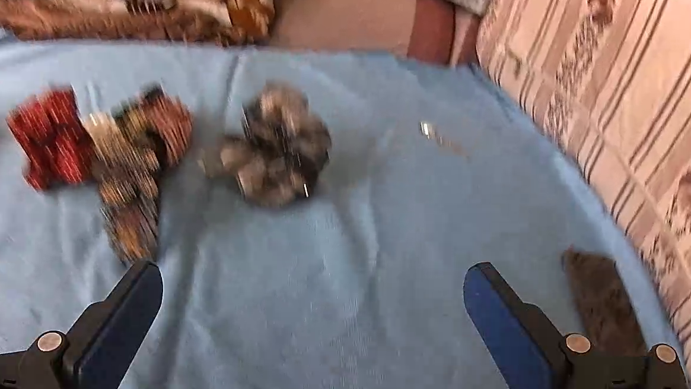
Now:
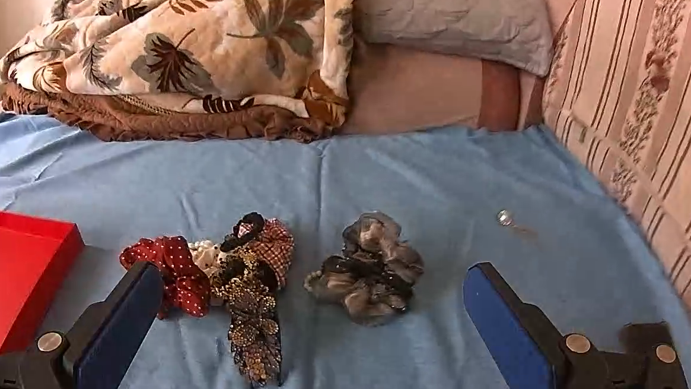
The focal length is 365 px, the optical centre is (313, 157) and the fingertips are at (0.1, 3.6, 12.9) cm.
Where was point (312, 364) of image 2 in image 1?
[196, 245]
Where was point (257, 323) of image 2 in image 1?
[133, 180]
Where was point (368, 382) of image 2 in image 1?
[260, 273]
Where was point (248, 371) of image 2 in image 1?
[120, 244]
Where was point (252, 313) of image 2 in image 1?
[129, 168]
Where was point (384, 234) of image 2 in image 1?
[287, 104]
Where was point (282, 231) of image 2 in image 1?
[181, 109]
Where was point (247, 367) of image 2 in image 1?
[119, 239]
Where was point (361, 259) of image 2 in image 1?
[262, 135]
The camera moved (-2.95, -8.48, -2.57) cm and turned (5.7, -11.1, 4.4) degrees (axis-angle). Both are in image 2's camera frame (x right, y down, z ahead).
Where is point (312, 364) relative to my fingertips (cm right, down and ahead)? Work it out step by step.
Same point in image 1: (196, 245)
Lens distortion: too large to triangulate
Estimated depth: about 27.8 cm
Right of the camera: about 0.0 cm
Down from the camera: about 17.9 cm
From the fingertips = (right, down, depth) - fingertips = (0.0, 17.9, 27.8) - (0.1, 3.6, 12.9) = (-0.1, 14.3, 14.9) cm
Between the fingers? no
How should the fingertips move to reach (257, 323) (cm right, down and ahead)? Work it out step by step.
Same point in image 1: (133, 180)
Lens distortion: too large to triangulate
Estimated depth: about 26.8 cm
Right of the camera: about -4.5 cm
Down from the camera: about 13.3 cm
From the fingertips = (right, down, depth) - fingertips = (-4.5, 13.3, 26.8) - (0.1, 3.6, 12.9) = (-4.6, 9.7, 13.9) cm
Between the fingers? no
